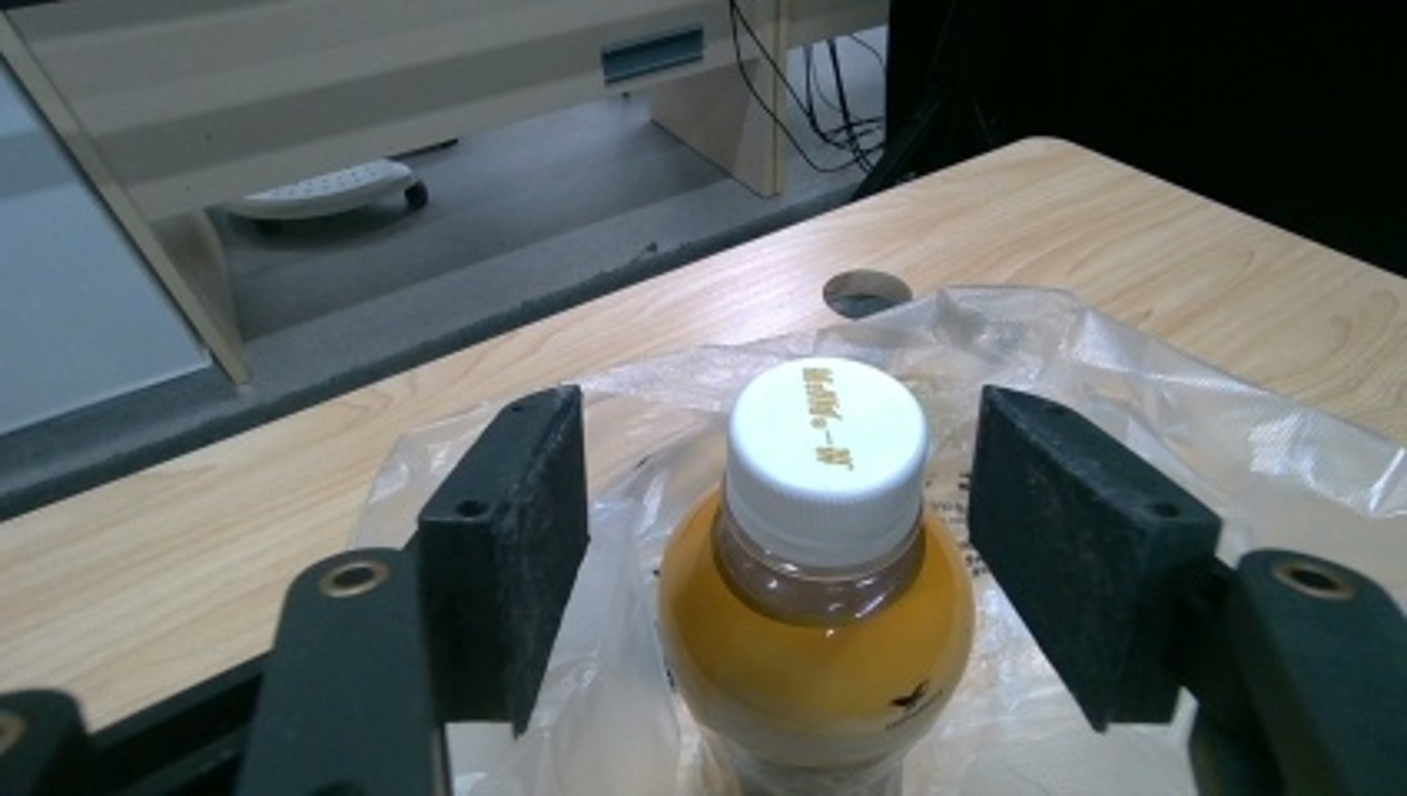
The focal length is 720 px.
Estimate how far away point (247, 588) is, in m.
0.285
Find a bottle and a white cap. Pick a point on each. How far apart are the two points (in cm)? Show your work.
Bottle: at (814, 572), depth ≈ 10.8 cm
White cap: at (827, 432), depth ≈ 10.5 cm
Gap across the image ≈ 2.1 cm
Depth gap = 10.8 - 10.5 = 0.3 cm
Total distance = √(gap across the image² + depth gap²) = √(2.1² + 0.3²) = 2.1 cm
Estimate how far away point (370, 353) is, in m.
1.359
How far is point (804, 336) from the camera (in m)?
0.266
